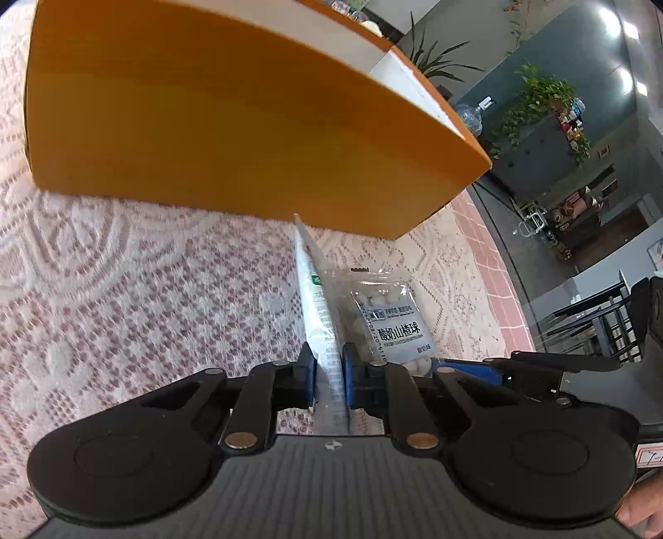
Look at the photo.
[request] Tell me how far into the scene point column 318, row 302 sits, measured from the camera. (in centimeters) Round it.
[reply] 14 cm.
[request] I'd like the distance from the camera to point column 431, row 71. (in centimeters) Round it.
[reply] 158 cm.
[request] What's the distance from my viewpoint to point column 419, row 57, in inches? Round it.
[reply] 65 in.
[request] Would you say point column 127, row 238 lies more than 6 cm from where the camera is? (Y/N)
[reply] Y.
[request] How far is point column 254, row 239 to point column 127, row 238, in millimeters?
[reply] 81 mm.
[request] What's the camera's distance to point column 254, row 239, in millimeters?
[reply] 194 mm.
